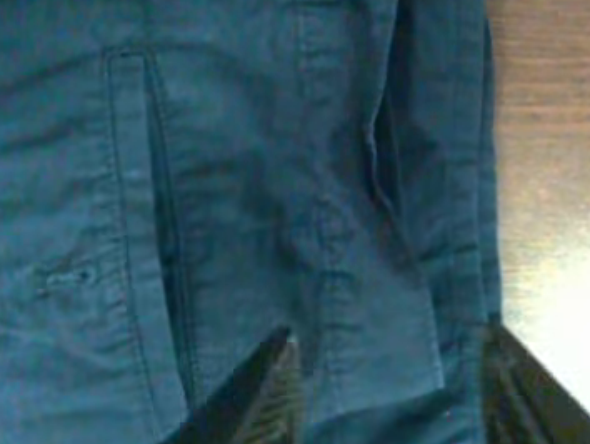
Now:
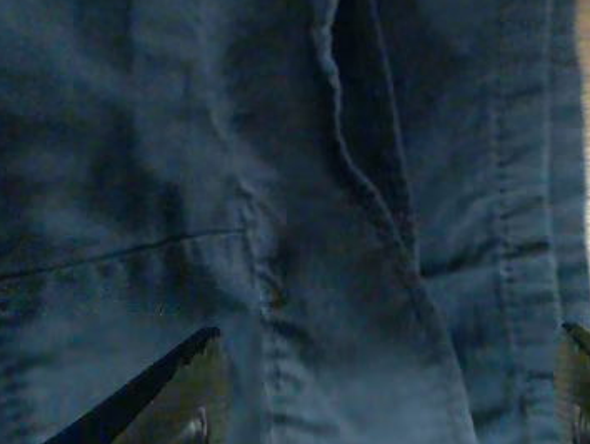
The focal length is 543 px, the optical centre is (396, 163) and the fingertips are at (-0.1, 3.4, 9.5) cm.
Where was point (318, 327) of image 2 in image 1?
[360, 271]
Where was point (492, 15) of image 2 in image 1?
[449, 122]
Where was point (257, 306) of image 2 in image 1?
[322, 264]
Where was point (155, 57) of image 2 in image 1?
[282, 131]
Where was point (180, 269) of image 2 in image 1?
[281, 245]
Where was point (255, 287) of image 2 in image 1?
[323, 253]
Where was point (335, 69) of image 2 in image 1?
[374, 143]
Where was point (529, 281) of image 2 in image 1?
[465, 267]
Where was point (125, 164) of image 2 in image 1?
[258, 187]
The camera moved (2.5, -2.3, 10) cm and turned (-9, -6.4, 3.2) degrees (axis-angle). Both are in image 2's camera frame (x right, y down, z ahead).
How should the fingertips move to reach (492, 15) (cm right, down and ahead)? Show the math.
Match in image 1: (449, 122)
Lens distortion: small, but the parallax is too slight for a reliable depth
Depth by eye ≈ 12.4 cm
Right of the camera = (x - centre x) × depth / focal length = (492 - 396) × 12.4 / 543 = 2.2 cm
Down from the camera = (y - centre y) × depth / focal length = (15 - 163) × 12.4 / 543 = -3.4 cm
Offset = (right, down, depth) - fingertips = (2.2, -3.4, 12.4) - (-0.1, 3.4, 9.5) = (2.3, -6.8, 2.9) cm
Would the fingertips close on that exact spot? no
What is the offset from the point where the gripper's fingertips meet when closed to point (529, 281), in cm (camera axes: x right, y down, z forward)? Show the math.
Match in image 1: (465, 267)
Lens distortion: small
Without the rotation = (465, 267) rotated by (9, 6.4, -3.2) degrees = (530, 176)
Shift in y = 176 - 281 = -105 px
Pixels from centre = 176 - 163 = 13 px
Depth = (focal length × move down - pixels from centre × move ahead) / shift = (543 × (-2.3) - 13 × 10) / (-105) = (-1248.9 - 130) / (-105) = -1378.9 / (-105) = 13.1 cm
Right of the camera = (x - centre x) × depth / focal length = (529 - 396) × 13.1 / 543 = 3.2 cm
Down from the camera = (y - centre y) × depth / focal length = (281 - 163) × 13.1 / 543 = 2.8 cm
Offset = (right, down, depth) - fingertips = (3.2, 2.8, 13.1) - (-0.1, 3.4, 9.5) = (3.3, -0.6, 3.6) cm
Would the fingertips close on that exact spot? no
